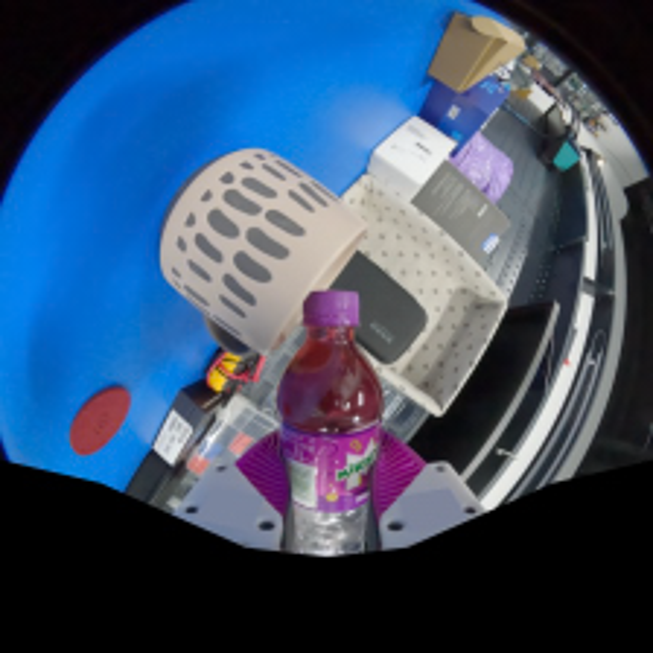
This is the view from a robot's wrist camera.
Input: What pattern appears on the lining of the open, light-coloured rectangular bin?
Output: The bin is covered with small, dark, repeated marks on a pale background.
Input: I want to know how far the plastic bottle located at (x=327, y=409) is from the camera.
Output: The plastic bottle located at (x=327, y=409) sits about 10.1 centimetres away.
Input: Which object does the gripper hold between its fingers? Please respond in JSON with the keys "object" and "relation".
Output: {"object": "bottle with a purple cap", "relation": "between the gripper fingers"}
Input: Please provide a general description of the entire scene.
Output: A wide-angle view shows a gripper with purple ridged fingers holding a bottle of dark red drink above a cluttered workspace. A bright blue surface fills much of the left side, with a pale slotted container and a red oval disc near it. A light-coloured patterned bin, several boxes and other assorted items lie towards the right.
